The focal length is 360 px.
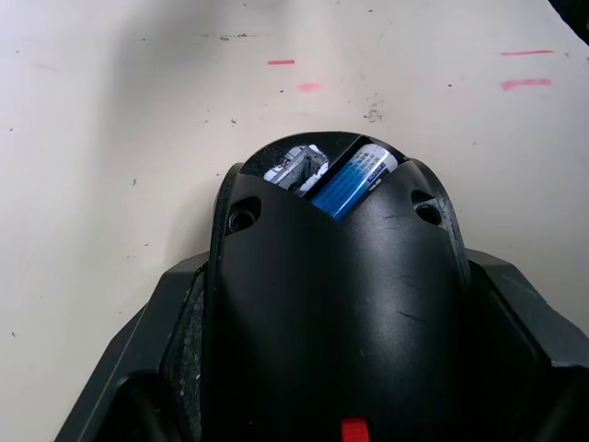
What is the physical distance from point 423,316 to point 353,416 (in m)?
0.023

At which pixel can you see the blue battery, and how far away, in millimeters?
[354,180], 89 millimeters

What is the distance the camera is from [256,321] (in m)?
0.071

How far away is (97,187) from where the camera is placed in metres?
0.128

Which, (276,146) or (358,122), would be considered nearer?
(276,146)

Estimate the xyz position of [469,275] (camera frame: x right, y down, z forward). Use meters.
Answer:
(0.038, 0.012, 0.078)

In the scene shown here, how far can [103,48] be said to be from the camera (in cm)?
17.1

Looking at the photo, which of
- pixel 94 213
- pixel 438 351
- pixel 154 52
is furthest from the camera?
pixel 154 52

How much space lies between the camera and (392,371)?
2.68 inches

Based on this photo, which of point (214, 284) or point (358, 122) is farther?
point (358, 122)

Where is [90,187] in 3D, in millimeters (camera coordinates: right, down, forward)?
(-72, -11, 128)

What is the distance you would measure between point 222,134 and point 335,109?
0.152 ft

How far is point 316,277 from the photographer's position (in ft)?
0.246

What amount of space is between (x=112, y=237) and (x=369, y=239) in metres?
0.084

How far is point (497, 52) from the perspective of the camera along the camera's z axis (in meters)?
0.163

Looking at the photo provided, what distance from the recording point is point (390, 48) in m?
0.165

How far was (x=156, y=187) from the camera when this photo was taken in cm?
12.7

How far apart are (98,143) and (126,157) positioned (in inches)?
0.60
